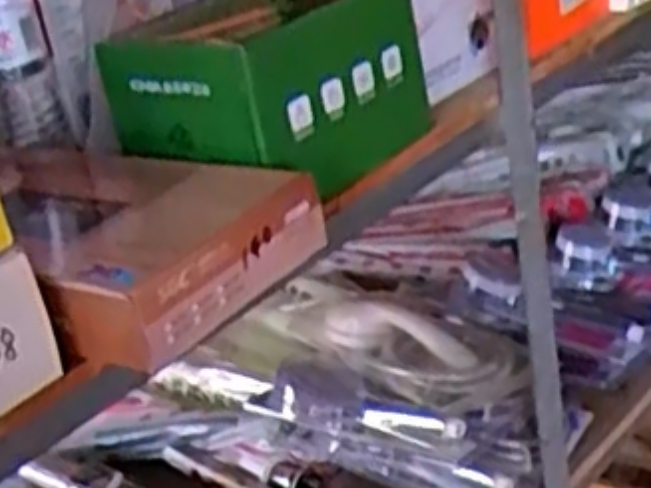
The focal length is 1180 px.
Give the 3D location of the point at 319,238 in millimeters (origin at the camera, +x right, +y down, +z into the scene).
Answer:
(-4, -4, 838)

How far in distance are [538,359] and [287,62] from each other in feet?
1.63

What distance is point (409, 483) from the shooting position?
1.31m

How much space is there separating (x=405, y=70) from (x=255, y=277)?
278 mm

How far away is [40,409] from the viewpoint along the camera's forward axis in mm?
730

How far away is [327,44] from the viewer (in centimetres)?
90.5

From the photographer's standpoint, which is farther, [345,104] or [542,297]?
[542,297]

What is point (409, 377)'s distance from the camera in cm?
129.5

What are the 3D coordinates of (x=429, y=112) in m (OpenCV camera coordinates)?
(0.092, -0.117, 1.044)

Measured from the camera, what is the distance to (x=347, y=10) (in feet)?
3.00

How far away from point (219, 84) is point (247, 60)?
0.03 metres

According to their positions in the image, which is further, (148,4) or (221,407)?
(221,407)

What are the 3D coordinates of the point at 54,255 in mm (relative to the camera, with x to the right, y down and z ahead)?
(-246, 11, 1080)

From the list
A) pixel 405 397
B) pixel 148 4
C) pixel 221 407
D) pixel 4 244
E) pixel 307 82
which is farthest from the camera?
pixel 221 407

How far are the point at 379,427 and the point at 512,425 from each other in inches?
6.39

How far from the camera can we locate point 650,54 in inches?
92.98

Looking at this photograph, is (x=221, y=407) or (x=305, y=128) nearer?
(x=305, y=128)

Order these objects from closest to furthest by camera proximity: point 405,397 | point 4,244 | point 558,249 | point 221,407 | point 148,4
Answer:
point 4,244 < point 148,4 < point 405,397 < point 221,407 < point 558,249

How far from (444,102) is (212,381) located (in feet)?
1.98

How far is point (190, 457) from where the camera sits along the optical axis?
140.2 cm

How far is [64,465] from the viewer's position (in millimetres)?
1482

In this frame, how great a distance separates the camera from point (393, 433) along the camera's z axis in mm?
1275

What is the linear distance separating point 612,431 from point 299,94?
0.69 metres
